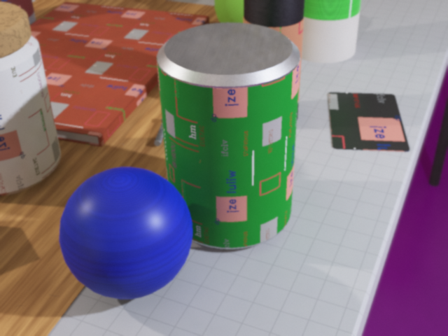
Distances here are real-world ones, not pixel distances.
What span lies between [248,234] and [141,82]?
0.211m

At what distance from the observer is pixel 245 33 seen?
12.77 inches

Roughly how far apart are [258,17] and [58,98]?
17.7 cm

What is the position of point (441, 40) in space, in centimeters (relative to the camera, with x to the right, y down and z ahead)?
(21.0, -12.3, 58.5)

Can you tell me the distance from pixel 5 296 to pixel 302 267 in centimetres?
15.9

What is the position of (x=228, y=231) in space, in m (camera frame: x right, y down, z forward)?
(0.003, 0.035, 0.334)

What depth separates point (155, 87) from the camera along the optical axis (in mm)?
512

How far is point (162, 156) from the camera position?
1.397 ft

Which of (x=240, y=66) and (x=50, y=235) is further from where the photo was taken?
(x=50, y=235)

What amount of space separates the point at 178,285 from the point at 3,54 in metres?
0.164

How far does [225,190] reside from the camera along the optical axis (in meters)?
0.317

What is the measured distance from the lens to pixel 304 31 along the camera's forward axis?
0.540m

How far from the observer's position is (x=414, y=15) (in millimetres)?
642

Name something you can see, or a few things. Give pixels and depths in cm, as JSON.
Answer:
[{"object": "card", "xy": [366, 122], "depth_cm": 45.9}, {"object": "ball", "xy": [125, 233], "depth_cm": 27.6}]

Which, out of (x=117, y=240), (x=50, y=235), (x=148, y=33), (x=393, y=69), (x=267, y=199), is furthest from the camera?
(x=148, y=33)

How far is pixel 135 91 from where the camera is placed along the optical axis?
48.8cm

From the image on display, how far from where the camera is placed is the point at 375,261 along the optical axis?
33.7cm

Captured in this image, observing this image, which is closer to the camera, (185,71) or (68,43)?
(185,71)
